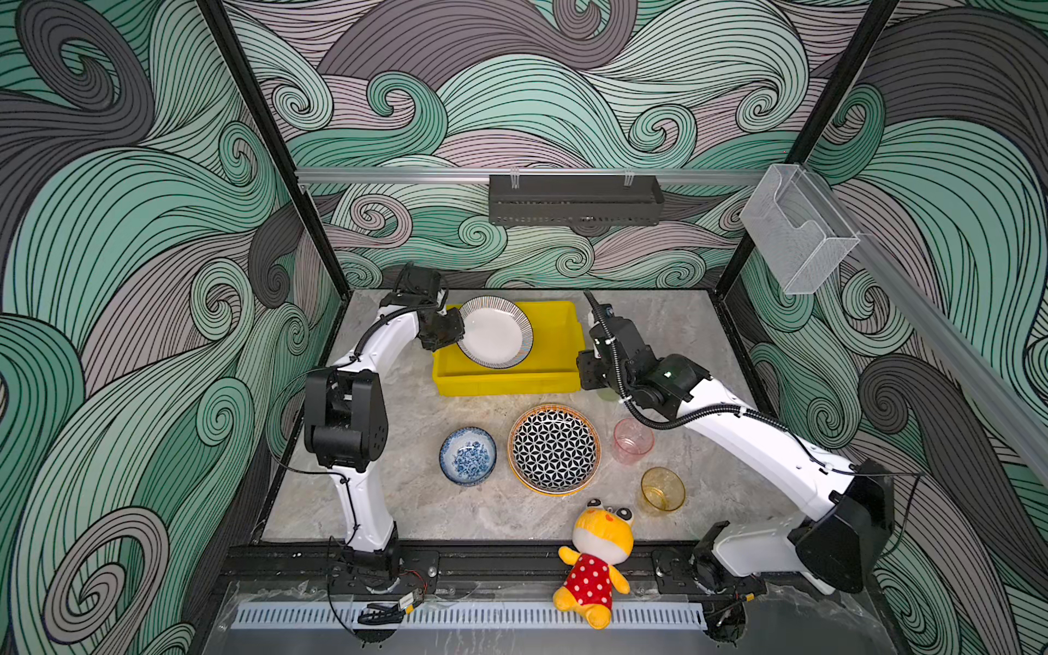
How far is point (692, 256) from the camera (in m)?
1.20
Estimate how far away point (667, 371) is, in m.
0.54
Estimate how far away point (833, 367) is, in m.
0.85
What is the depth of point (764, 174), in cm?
91.6
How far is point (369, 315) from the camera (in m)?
1.18
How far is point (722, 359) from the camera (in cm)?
106.8
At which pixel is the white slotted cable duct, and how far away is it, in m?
(668, 615), 0.710 m
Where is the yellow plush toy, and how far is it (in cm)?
(603, 536), 71.8 cm
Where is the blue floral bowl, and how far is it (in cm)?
(468, 456), 85.5 cm
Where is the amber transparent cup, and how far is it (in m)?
(662, 491), 0.837 m
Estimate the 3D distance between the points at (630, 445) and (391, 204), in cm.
85.7
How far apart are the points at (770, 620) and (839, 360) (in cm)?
52.1
